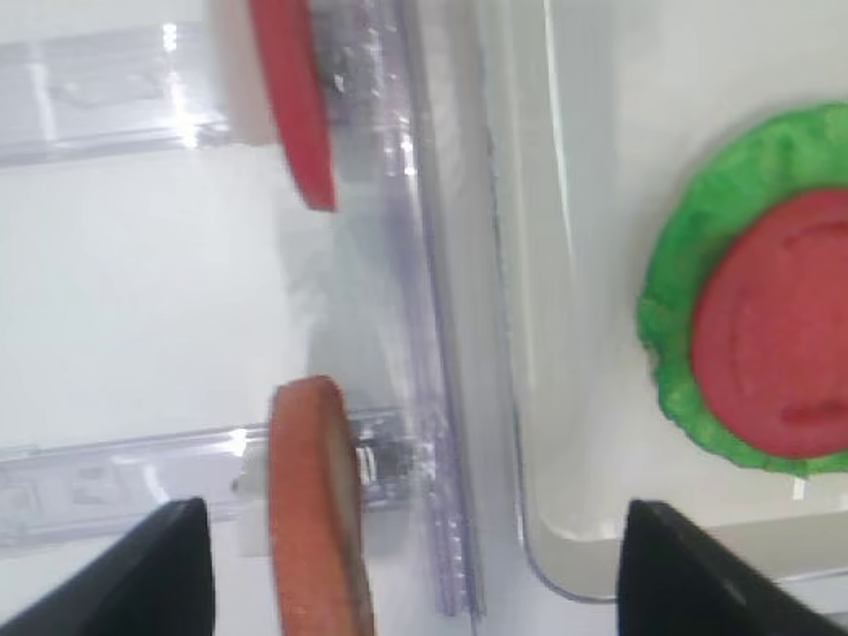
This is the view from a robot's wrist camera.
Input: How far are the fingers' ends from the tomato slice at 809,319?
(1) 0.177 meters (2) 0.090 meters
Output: 1
